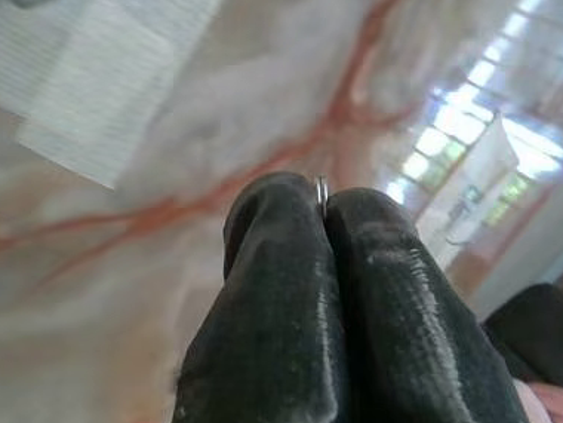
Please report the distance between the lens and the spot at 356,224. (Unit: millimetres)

79 mm

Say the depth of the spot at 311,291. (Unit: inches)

2.5 in

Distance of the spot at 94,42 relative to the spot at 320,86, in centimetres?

10.0 cm

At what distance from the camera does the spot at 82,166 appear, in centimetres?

15.7 cm

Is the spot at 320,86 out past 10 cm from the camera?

yes

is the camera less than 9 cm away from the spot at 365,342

yes

